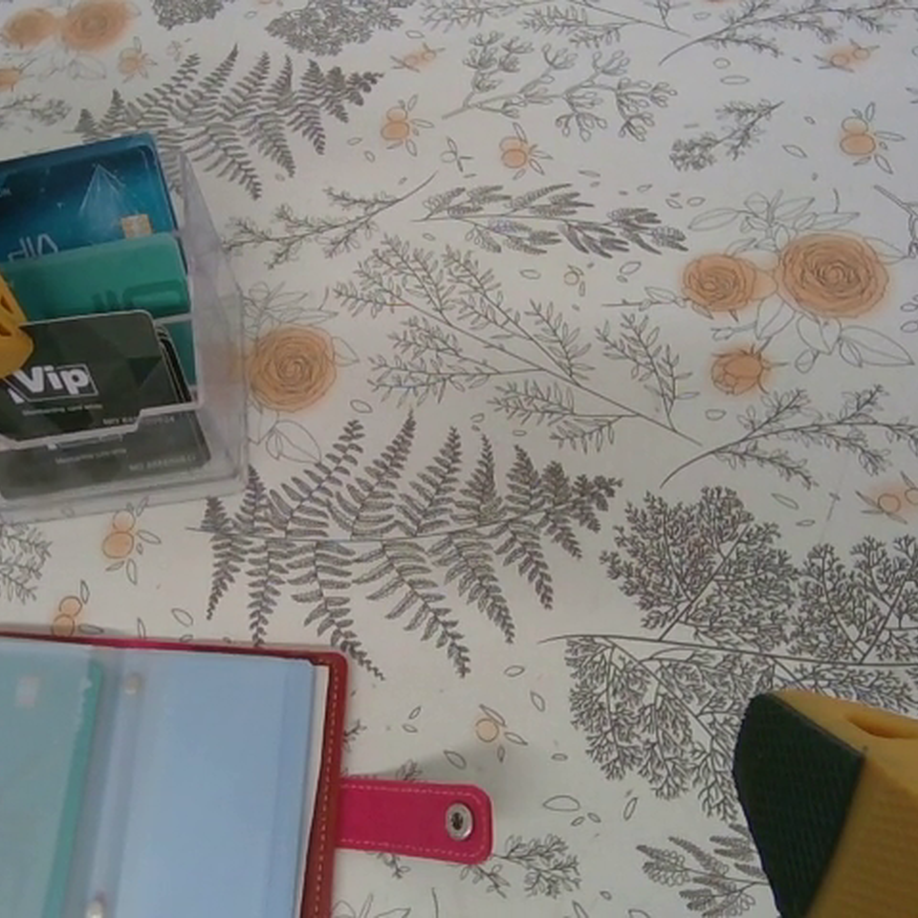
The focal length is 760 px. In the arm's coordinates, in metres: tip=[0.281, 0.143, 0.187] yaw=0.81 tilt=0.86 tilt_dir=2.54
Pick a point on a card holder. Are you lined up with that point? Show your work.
Card holder: pixel (157, 817)
Going straight down, the gripper lands at: (455, 753)
Gap right in the picture ≈ -0.100 m
Gap up in the picture ≈ -0.019 m
Picture right, in the arm's axes = (cos(yaw), sin(yaw)) = (cos(0.81), sin(0.81)) = (0.689, 0.724)
Picture up, in the arm's axes = (-sin(yaw), cos(yaw)) = (-0.724, 0.689)
Move = gap right × picture right + gap up × picture up = -0.100 × (0.689, 0.724) + (-0.019) × (-0.724, 0.689) = (-0.055, -0.085) m
New position = tip + move = (0.281, 0.143) + (-0.055, -0.085) = (0.226, 0.058) m
Length of the move = √((-0.055)² + (-0.085)²) = 0.101 m
Lined up (within 0.02 m)? 0.101 ≥ 0.02, so no
